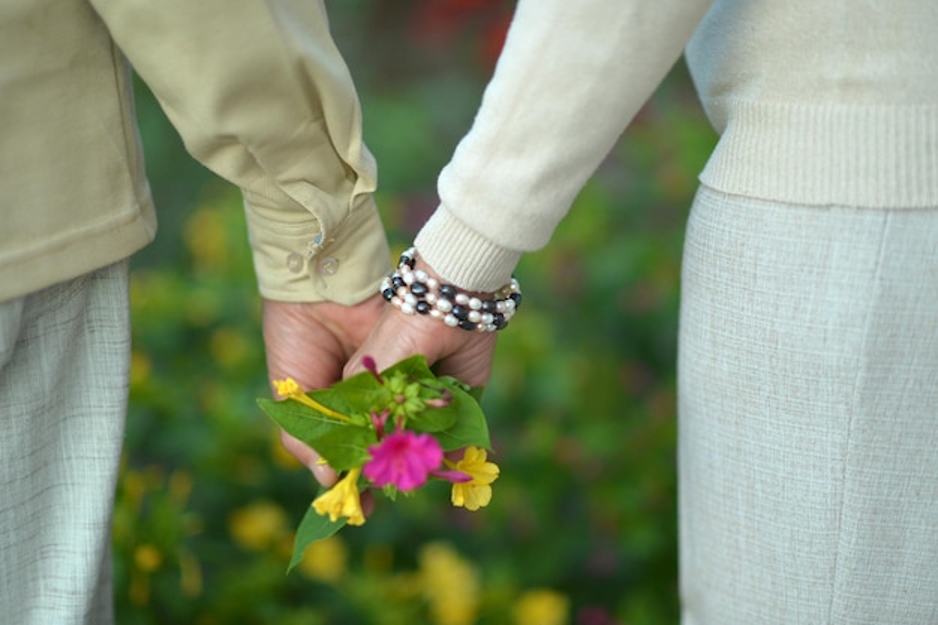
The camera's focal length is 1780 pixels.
Judging from the image, the beaded bracelet located at (x=448, y=299) is about 77mm long.
